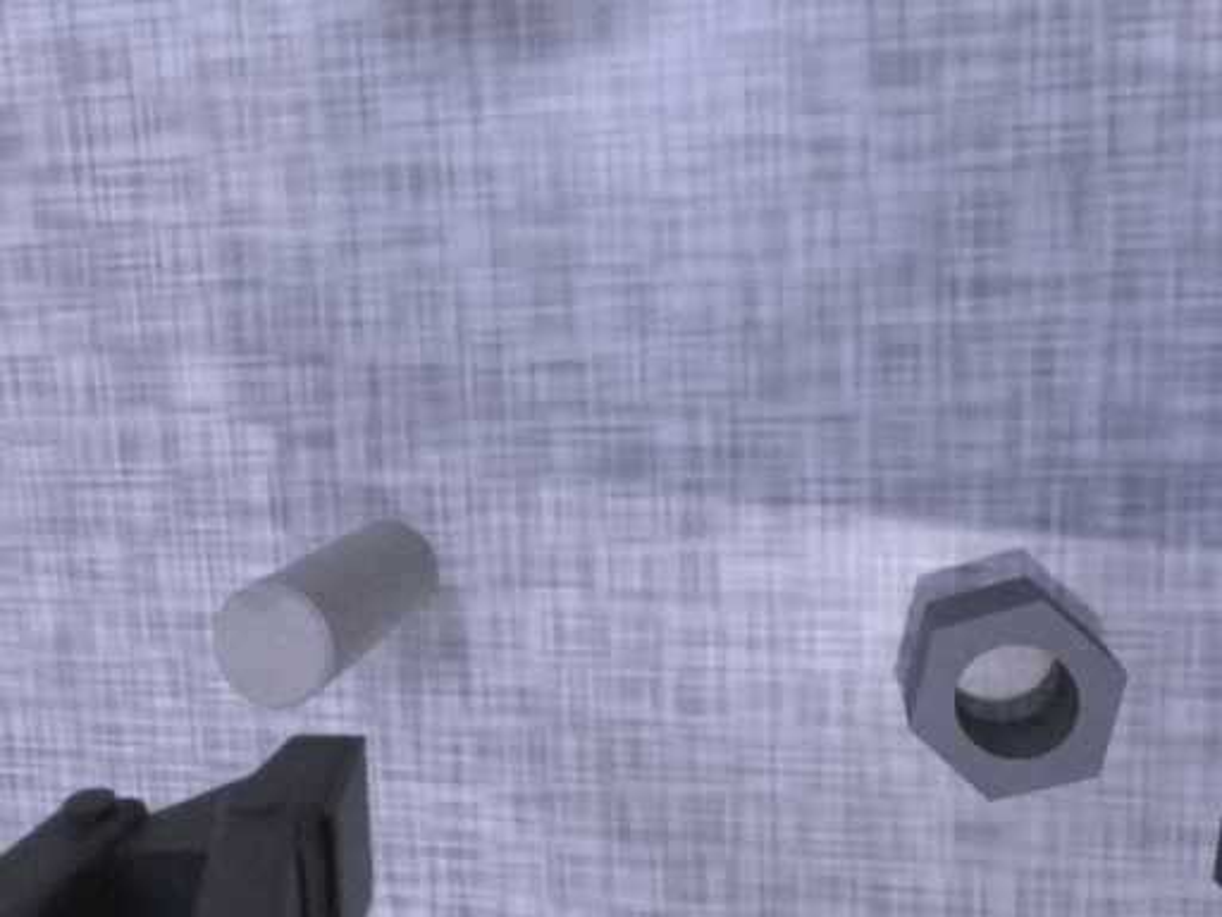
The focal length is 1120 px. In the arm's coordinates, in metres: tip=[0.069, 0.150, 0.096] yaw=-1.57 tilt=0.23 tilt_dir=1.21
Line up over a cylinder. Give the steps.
Cylinder: pixel (323, 612)
Going straight down, the gripper lands at: (810, 596)
Error right in the picture ≈ -0.076 m
Error up in the picture ≈ 0.007 m
Picture right, in the arm's axes = (cos(yaw), sin(yaw)) = (cos(-1.57), sin(-1.57)) = (0.001, -1.000)
Picture up, in the arm's axes = (-sin(yaw), cos(yaw)) = (1.000, 0.001)
Move = error right × picture right + error up × picture up = -0.076 × (0.001, -1.000) + 0.007 × (1.000, 0.001) = (0.007, 0.076) m
Target = tip + move = (0.069, 0.150) + (0.007, 0.076) = (0.076, 0.226) m
Length of the move = √(0.007² + 0.076²) = 0.076 m
Lined up to begin with (within 0.02 m)? 0.076 ≥ 0.02, so no
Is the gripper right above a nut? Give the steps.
Nut: pixel (1027, 741)
Going straight down, the gripper lands at: (810, 596)
Error right in the picture ≈ 0.038 m
Error up in the picture ≈ -0.022 m
Picture right, in the arm's axes = (cos(yaw), sin(yaw)) = (cos(-1.57), sin(-1.57)) = (0.001, -1.000)
Picture up, in the arm's axes = (-sin(yaw), cos(yaw)) = (1.000, 0.001)
Move = error right × picture right + error up × picture up = 0.038 × (0.001, -1.000) + (-0.022) × (1.000, 0.001) = (-0.022, -0.038) m
Target = tip + move = (0.069, 0.150) + (-0.022, -0.038) = (0.047, 0.112) m
Length of the move = √((-0.022)² + (-0.038)²) = 0.044 m
Lined up (within 0.02 m)? 0.044 ≥ 0.02, so no
